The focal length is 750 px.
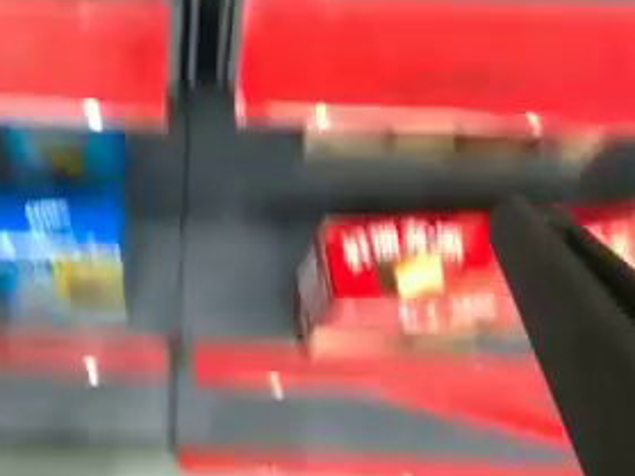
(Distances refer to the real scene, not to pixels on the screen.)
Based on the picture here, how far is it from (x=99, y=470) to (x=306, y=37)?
86.0cm

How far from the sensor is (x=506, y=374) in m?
0.64

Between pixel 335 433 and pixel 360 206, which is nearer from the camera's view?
pixel 360 206

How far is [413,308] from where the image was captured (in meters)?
0.52

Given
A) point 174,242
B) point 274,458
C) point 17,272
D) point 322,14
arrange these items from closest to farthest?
1. point 322,14
2. point 17,272
3. point 174,242
4. point 274,458

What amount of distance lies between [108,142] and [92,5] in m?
0.34

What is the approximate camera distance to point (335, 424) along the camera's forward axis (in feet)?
3.01

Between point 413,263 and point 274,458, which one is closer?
point 413,263

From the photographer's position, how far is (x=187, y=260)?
59.4 centimetres

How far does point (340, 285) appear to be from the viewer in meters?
0.50

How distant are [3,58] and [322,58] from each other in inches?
3.71

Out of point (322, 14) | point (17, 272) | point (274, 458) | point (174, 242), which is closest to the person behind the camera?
point (322, 14)

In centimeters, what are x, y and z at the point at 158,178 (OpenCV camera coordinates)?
(-13.4, -5.0, 61.3)

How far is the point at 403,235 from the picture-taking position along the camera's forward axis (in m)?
0.52

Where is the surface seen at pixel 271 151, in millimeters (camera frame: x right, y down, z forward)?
(-41, -74, 640)

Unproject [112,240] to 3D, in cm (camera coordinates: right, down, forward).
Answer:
(-12.8, 0.1, 45.4)

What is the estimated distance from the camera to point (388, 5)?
0.707 ft

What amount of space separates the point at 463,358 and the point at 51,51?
47.8cm

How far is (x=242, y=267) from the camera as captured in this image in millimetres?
602

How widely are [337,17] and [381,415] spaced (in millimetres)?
768

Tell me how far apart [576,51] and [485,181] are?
0.43 metres

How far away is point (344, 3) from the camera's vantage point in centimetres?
21.3

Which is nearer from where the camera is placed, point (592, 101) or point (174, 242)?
point (592, 101)
